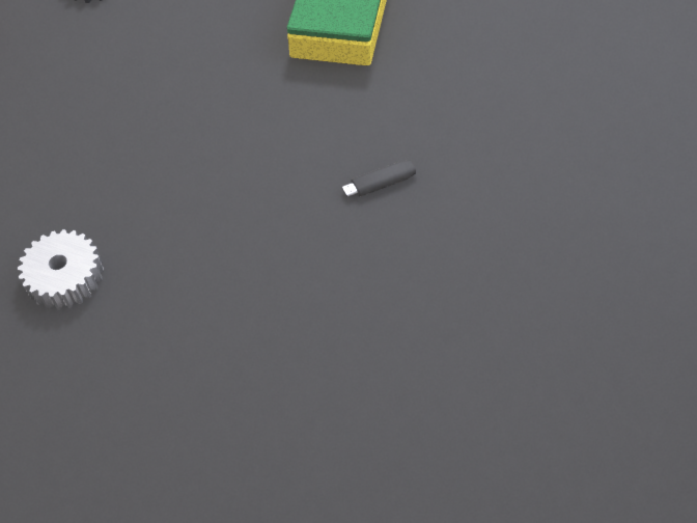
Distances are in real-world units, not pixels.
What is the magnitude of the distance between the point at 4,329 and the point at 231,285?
128 millimetres

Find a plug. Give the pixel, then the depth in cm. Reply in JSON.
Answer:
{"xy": [380, 179], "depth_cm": 53.8}

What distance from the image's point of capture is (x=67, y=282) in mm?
493

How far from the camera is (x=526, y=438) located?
452mm

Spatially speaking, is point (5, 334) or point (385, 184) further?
point (385, 184)

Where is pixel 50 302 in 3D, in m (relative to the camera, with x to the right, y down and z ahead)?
(-0.167, 0.023, 0.498)

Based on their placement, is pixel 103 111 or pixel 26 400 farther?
pixel 103 111

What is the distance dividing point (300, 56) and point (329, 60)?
2.0 cm

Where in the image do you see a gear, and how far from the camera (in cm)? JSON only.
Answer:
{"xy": [60, 269], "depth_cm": 49.8}

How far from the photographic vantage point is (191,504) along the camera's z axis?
0.436 metres

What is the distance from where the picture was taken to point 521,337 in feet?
1.590

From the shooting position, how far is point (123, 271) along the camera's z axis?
1.684ft

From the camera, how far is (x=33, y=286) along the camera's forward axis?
49.2 cm

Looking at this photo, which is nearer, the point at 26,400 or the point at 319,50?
the point at 26,400

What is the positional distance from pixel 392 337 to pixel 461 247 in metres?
0.071

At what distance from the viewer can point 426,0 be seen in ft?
2.093

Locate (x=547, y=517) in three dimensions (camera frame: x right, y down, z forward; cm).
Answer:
(9.4, 12.1, 43.0)

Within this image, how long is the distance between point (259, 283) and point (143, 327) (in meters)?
0.069

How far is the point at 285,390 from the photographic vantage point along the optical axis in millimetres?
469
